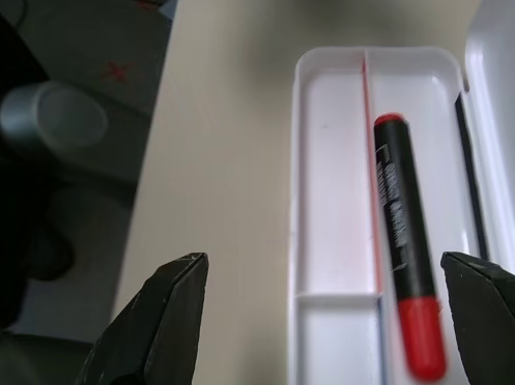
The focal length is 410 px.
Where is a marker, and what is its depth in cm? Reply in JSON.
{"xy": [395, 160], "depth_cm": 18.7}
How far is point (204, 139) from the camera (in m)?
0.21
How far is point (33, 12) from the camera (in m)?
1.25
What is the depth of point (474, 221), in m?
0.18
